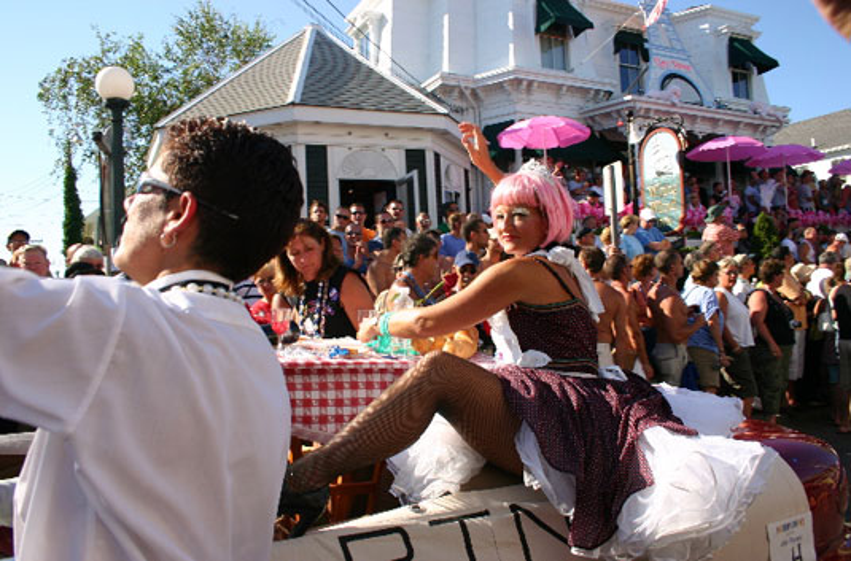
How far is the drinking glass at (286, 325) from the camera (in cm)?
370.3
